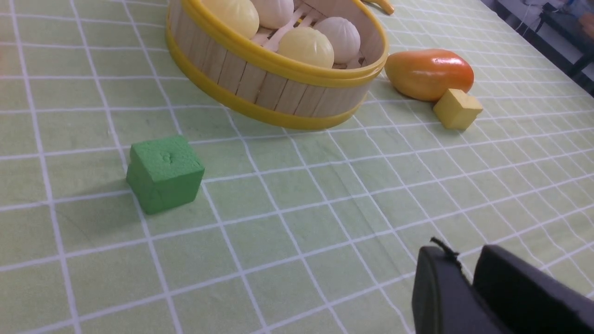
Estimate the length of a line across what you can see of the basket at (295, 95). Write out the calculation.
Physical span ≈ 20.0 cm
Edge pixels: (177, 64), (384, 64)
Span in the image = 384 - 177 = 207 px
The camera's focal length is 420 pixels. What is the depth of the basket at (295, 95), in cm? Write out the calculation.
Depth = focal length · physical span / span in the image = 420 · 20.0 / 207 = 40.6 cm
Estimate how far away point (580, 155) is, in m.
0.671
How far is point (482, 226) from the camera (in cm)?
43.1
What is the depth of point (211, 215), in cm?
30.5
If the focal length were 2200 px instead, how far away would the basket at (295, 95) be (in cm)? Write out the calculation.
Depth = focal length · physical span / span in the image = 2200 · 20.0 / 207 = 212.6 cm
